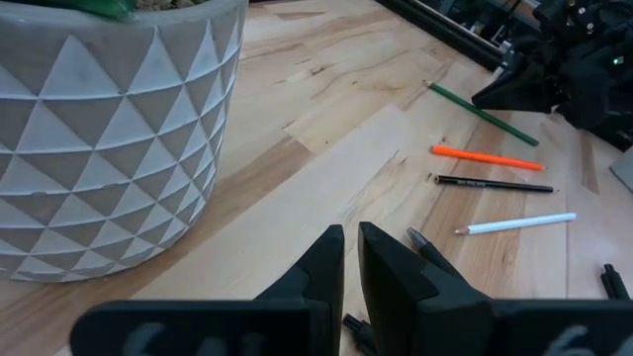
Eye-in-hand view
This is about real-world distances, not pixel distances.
The straight-line distance between point 605,82 and point 97,132 is 39.3 cm.
Of the two, point 605,82 and point 250,166, the farther is point 605,82.
The straight-line distance between point 271,56 and point 297,71 is 3.2 cm.
